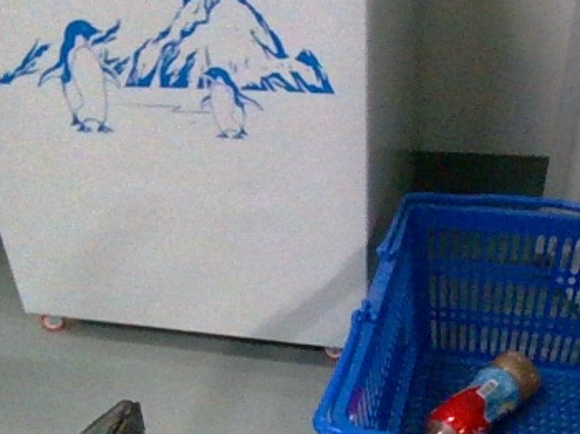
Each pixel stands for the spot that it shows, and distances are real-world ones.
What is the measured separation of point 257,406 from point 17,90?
47.7 cm

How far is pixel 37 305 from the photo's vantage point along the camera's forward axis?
96.4 centimetres

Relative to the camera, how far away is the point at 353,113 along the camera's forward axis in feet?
2.336

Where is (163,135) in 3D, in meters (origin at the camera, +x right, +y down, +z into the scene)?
(-0.143, -0.092, 0.785)

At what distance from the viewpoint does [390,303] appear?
69.5 cm

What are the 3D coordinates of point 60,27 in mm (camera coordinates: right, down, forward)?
(-247, -204, 763)

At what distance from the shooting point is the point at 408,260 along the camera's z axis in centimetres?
79.5

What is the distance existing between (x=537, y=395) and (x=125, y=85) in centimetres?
62.7

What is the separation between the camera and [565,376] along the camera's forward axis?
0.834 metres

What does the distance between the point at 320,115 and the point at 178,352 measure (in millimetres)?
416

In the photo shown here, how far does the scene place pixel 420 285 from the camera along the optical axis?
0.852 m

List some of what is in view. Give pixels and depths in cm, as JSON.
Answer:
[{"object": "drink", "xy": [484, 396], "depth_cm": 74.8}]

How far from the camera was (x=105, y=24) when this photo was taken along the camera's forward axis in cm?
74.7

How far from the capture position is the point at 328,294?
0.824 m

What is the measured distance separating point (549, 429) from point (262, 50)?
1.825 ft
